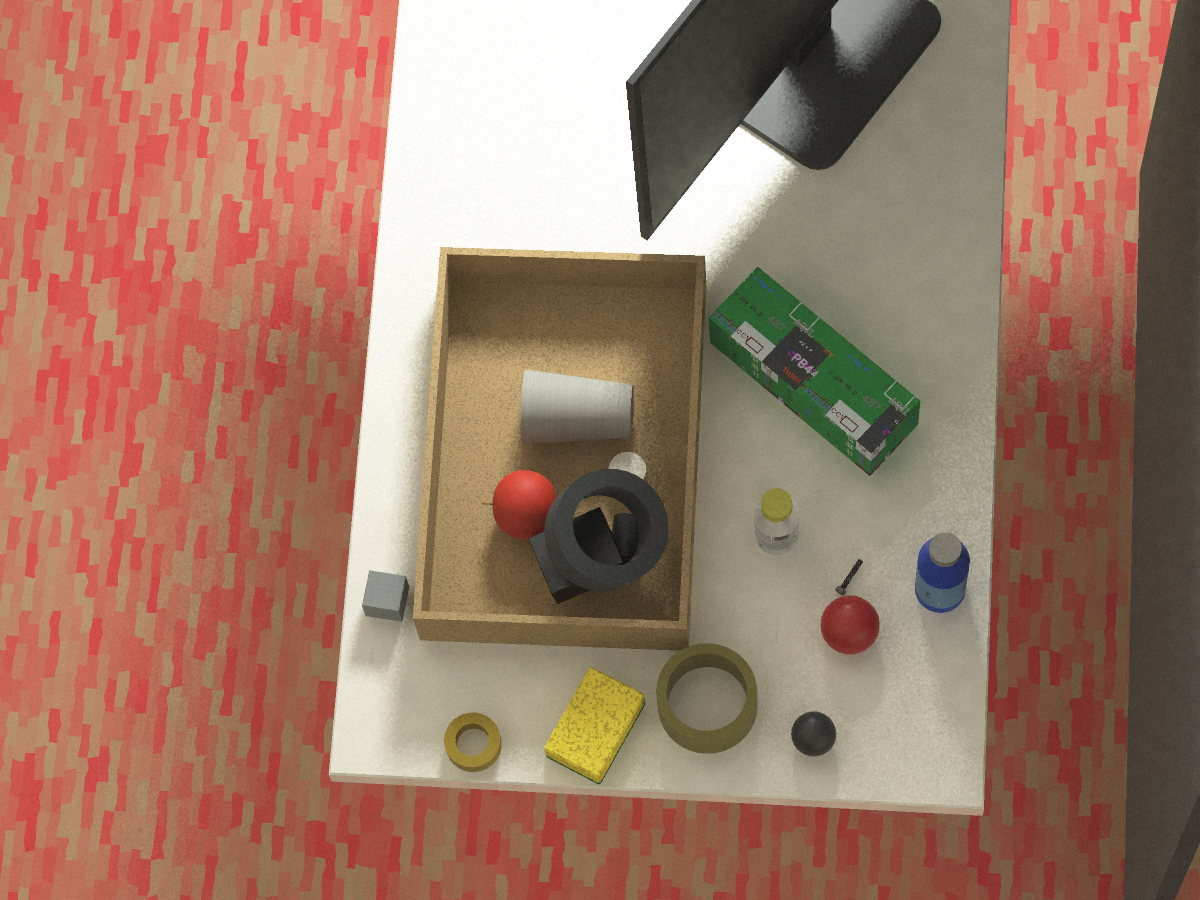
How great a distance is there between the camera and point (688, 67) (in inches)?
137.01

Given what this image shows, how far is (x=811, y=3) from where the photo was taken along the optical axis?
3.706 meters

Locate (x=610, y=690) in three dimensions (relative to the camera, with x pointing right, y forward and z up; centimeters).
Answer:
(1.0, 362.3, -22.9)

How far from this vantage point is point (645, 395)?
12.296 ft

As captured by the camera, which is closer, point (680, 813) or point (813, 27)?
point (813, 27)

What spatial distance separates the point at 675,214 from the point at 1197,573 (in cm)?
64.7

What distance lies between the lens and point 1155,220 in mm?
4280

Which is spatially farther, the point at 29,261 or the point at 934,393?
the point at 29,261

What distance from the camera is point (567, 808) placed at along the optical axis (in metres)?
4.340

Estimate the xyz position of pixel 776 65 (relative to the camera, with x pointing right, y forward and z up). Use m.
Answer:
(0.173, 3.732, 0.377)

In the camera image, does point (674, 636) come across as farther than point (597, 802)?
No

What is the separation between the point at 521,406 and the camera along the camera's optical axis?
367.4 cm

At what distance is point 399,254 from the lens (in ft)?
12.507

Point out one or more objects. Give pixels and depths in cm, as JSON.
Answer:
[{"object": "ball", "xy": [813, 733], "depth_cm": 358.7}, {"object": "bottle", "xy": [942, 573], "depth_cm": 356.6}]

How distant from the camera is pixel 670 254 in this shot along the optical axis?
12.197 feet

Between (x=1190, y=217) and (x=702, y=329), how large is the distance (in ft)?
1.695

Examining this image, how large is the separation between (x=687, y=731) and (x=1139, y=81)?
4.468 ft

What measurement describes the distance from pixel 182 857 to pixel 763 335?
1077 millimetres
